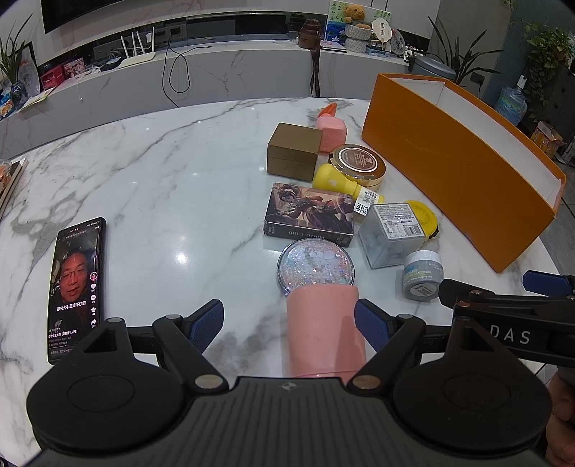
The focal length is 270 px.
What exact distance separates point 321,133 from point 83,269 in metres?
0.32

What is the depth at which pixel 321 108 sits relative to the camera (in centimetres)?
46.4

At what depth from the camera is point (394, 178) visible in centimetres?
35.2

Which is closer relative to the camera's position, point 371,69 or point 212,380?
point 212,380

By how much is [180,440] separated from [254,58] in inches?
56.22

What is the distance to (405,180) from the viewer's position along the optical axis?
0.35 m

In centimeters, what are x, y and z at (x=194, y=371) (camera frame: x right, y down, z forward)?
(-2.6, 3.6, 6.4)

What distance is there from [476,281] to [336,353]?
21.9 cm

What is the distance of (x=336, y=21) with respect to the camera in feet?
3.77

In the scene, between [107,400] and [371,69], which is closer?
[107,400]

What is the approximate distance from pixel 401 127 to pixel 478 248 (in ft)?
0.63

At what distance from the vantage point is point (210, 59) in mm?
1063

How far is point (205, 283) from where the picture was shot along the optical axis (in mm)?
237

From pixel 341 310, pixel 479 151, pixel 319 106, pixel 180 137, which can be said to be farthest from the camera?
pixel 319 106

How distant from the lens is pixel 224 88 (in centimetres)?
120.8

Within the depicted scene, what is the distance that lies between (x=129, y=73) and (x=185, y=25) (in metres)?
0.42

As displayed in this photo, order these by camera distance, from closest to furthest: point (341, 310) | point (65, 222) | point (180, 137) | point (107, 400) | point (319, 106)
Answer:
point (107, 400) < point (341, 310) < point (65, 222) < point (180, 137) < point (319, 106)

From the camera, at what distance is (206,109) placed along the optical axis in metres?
0.44

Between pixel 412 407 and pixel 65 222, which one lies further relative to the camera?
pixel 65 222

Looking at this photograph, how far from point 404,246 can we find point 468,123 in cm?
36.0

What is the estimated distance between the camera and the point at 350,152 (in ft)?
1.08

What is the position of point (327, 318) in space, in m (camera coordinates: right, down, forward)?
(0.025, 0.052, 0.170)

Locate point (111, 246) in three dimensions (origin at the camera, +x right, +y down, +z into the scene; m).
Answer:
(-0.197, 0.008, 0.251)
